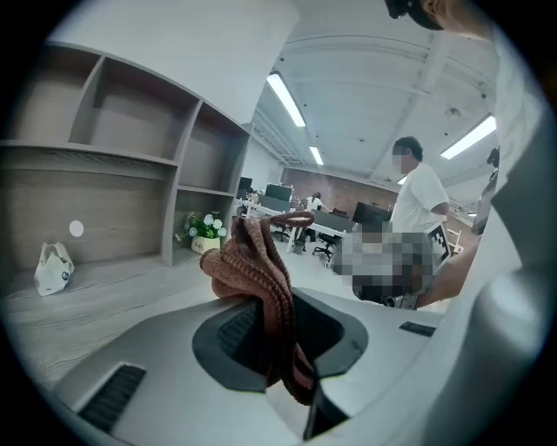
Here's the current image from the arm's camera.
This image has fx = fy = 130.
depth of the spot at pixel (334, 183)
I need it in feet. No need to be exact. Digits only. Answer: 15
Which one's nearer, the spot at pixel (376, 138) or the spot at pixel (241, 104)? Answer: spot at pixel (241, 104)
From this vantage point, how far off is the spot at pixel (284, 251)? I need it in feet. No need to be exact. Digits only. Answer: 9
